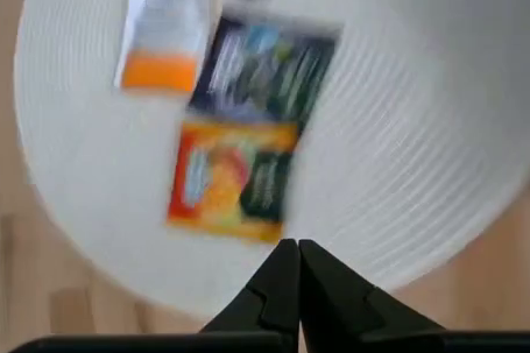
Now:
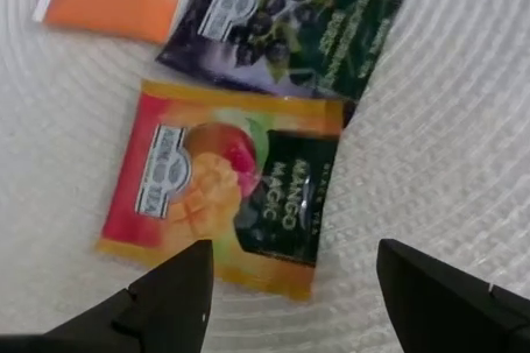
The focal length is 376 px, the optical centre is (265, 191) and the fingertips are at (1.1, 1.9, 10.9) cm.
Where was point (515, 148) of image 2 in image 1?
[400, 150]
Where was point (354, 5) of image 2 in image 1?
[301, 61]
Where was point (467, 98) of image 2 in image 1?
[371, 120]
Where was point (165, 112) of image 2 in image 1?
[196, 139]
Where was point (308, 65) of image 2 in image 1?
[276, 102]
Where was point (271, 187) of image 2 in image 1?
[256, 182]
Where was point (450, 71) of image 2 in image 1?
[361, 103]
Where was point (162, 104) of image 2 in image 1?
[193, 134]
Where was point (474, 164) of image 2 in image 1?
[376, 161]
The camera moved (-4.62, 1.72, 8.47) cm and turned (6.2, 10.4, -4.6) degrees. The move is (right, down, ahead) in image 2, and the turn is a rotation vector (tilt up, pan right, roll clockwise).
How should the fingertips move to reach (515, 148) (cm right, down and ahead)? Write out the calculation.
In image 1: (400, 150)
Lens distortion: small
Without the rotation = (400, 150) rotated by (-6.2, -10.4, 4.6) degrees = (328, 200)
Shift in x = 328 - 515 = -187 px
Pixels from centre = 328 - 265 = 63 px
Depth = (focal length * move right - pixels from centre * move ahead) / shift = (376 * (-4.62) - 63 * 8.47) / (-187) = (-1737.12 - 533.61) / (-187) = -2270.73 / (-187) = 12.1 cm
Right of the camera = (x - centre x) * depth / focal length = (515 - 265) * 12.1 / 376 = 8.0 cm
Down from the camera = (y - centre y) * depth / focal length = (148 - 191) * 12.1 / 376 = -1.4 cm
Offset = (right, down, depth) - fingertips = (8.0, -1.4, 12.1) - (1.1, 1.9, 10.9) = (6.9, -3.3, 1.2) cm
Between the fingers? no
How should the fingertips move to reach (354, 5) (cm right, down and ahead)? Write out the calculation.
In image 1: (301, 61)
Lens distortion: small
Without the rotation = (301, 61) rotated by (-6.2, -10.4, 4.6) degrees = (241, 106)
Shift in x = 241 - 354 = -113 px
Pixels from centre = 241 - 265 = -24 px
Depth = (focal length * move right - pixels from centre * move ahead) / shift = (376 * (-4.62) - (-24) * 8.47) / (-113) = (-1737.12 - (-203.28)) / (-113) = -1533.84 / (-113) = 13.6 cm
Right of the camera = (x - centre x) * depth / focal length = (354 - 265) * 13.6 / 376 = 3.2 cm
Down from the camera = (y - centre y) * depth / focal length = (5 - 191) * 13.6 / 376 = -6.7 cm
Offset = (right, down, depth) - fingertips = (3.2, -6.7, 13.6) - (1.1, 1.9, 10.9) = (2.1, -8.6, 2.7) cm
Between the fingers? no
